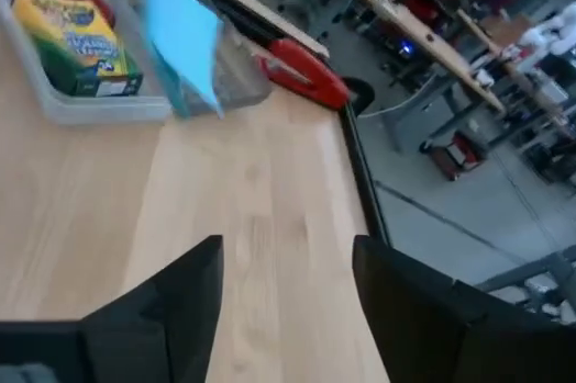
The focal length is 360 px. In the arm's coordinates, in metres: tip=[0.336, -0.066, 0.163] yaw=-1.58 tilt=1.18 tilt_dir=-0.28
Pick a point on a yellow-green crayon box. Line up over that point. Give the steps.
Yellow-green crayon box: pixel (76, 42)
Where the gripper would land: (112, 378)
Offset right in the image ≈ -0.112 m
Offset up in the image ≈ 0.238 m
Image right, in the arm's axes = (cos(yaw), sin(yaw)) = (cos(-1.58), sin(-1.58)) = (-0.009, -1.000)
Image up, in the arm's axes = (-sin(yaw), cos(yaw)) = (1.000, -0.009)
Move = offset right × image right + offset up × image up = -0.112 × (-0.009, -1.000) + 0.238 × (1.000, -0.009) = (0.239, 0.110) m
Goal = tip + move = (0.336, -0.066) + (0.239, 0.110) = (0.575, 0.044) m
Length of the move = √(0.239² + 0.110²) = 0.263 m
Already lined up (within 0.02 m)? 0.263 ≥ 0.02, so no
